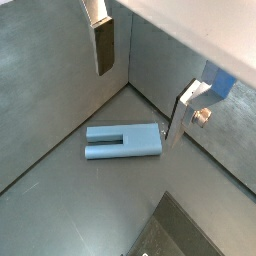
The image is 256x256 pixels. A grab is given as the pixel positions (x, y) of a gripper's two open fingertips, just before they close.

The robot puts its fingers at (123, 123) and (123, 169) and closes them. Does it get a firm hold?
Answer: Yes

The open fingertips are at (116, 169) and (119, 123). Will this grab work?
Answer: Yes

